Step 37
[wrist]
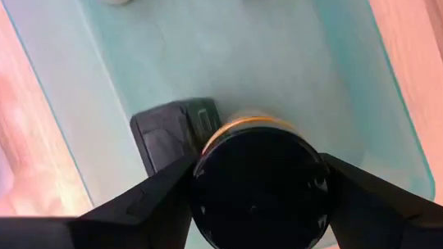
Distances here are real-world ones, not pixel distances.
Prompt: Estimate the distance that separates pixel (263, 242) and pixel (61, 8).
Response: 24.0 centimeters.

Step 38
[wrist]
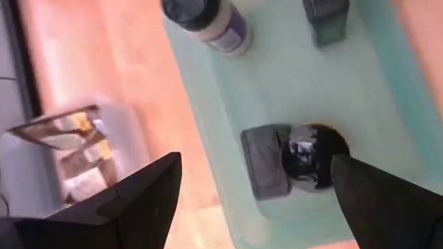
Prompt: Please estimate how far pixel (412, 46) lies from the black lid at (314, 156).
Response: 16.6 centimeters.

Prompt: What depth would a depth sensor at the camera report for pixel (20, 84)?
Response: 42.6 centimeters.

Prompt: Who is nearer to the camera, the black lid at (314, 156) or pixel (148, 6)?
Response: The black lid at (314, 156).

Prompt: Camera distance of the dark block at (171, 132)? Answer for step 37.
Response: 13.1 centimeters.

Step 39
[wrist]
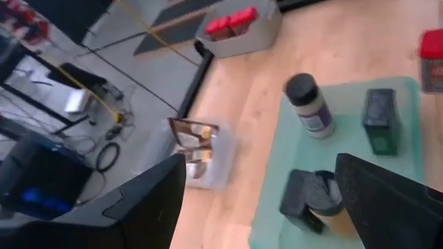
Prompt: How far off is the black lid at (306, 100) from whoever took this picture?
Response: 35.7 centimeters.

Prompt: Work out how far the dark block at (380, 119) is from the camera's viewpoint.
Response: 30.5 centimeters.

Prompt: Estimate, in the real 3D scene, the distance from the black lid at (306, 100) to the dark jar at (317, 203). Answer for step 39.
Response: 14.4 centimeters.

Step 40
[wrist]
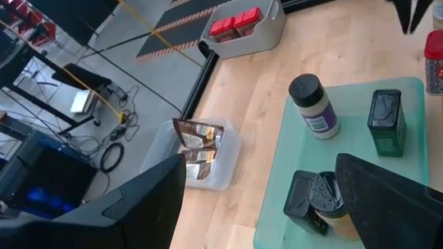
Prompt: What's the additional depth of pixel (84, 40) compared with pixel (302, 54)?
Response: 447.8 centimeters.

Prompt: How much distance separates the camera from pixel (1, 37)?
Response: 253.5 centimeters.

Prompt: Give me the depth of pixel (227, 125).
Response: 48.7 centimeters.

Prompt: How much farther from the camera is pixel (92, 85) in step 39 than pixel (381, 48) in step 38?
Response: 295.8 centimeters.

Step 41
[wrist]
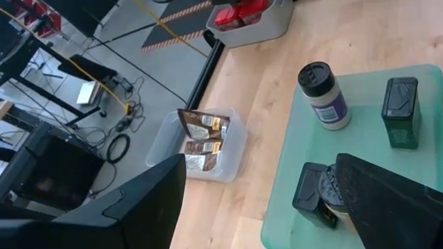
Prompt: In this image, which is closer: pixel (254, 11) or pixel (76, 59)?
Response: Pixel (254, 11).

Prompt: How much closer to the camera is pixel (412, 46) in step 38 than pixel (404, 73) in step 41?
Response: 9.1 centimeters.

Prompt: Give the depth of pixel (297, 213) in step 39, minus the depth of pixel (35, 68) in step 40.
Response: -329.6 centimeters.

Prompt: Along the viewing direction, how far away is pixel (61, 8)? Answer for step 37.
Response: 22.1 centimeters.

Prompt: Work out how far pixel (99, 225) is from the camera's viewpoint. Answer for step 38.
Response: 5.7 centimeters.

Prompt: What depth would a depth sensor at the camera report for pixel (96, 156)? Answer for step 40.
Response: 264.6 centimeters.

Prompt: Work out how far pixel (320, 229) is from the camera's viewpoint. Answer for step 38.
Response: 25.0 centimeters.

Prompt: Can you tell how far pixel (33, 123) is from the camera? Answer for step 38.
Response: 33.7 centimeters.

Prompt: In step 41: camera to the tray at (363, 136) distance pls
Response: 37.7 centimeters.

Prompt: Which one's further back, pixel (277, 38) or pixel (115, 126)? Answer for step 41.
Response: Pixel (115, 126).

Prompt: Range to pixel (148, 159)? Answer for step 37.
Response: 13.4 centimeters.

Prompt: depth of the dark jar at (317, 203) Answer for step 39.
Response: 27.4 centimeters.

